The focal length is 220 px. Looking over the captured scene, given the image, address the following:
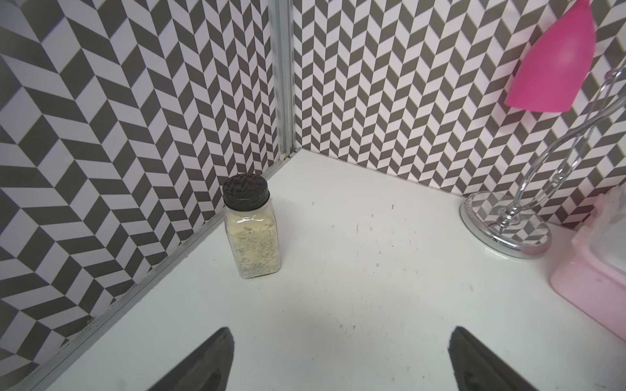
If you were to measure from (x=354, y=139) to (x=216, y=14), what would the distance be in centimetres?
31.6

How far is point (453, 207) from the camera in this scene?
441 millimetres

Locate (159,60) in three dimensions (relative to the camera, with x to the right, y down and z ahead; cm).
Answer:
(-20.3, -16.5, 26.6)

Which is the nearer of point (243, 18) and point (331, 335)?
point (331, 335)

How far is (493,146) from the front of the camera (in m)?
0.414

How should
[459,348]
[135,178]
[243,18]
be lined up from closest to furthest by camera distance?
[459,348] < [135,178] < [243,18]

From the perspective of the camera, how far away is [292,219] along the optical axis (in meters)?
0.368

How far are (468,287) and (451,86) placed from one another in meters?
0.317

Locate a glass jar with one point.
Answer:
(252, 230)

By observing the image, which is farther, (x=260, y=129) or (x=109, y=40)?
(x=260, y=129)

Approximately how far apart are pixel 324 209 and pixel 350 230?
0.061m

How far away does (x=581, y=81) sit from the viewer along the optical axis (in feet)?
0.942

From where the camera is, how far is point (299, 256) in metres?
0.316

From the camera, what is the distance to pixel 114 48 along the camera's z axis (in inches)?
8.86

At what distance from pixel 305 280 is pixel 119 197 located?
25.0 centimetres

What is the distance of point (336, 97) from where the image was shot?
18.48 inches

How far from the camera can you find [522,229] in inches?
14.64

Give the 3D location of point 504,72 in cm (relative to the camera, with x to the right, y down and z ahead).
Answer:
(28.8, -20.1, 35.5)
